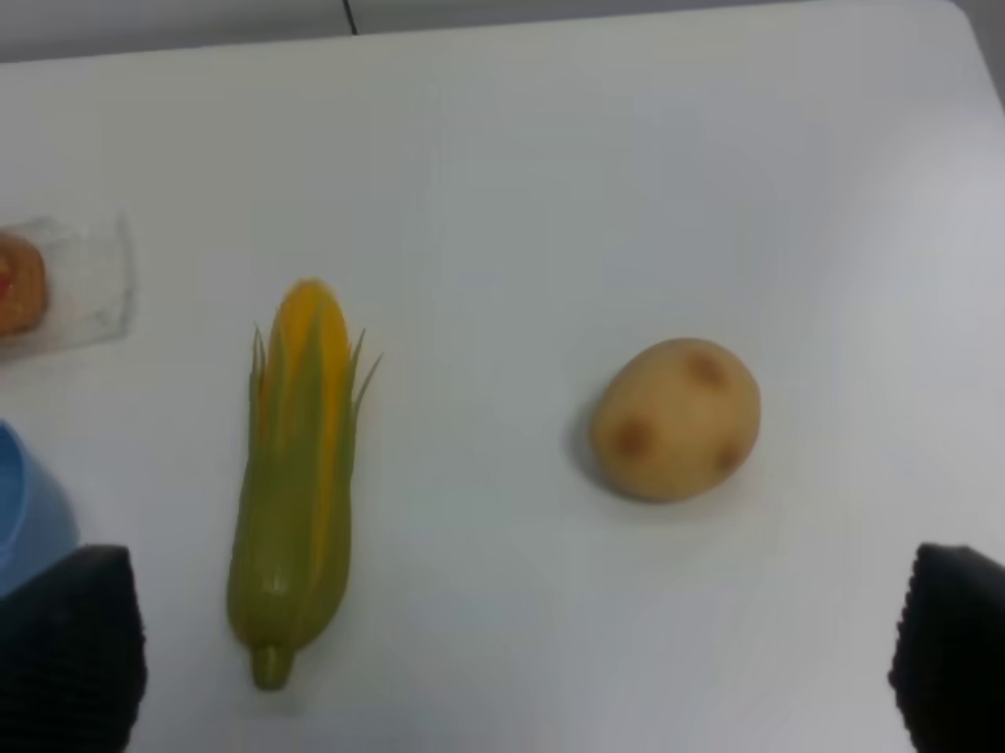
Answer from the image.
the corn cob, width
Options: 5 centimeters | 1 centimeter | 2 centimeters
5 centimeters
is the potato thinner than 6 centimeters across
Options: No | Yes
No
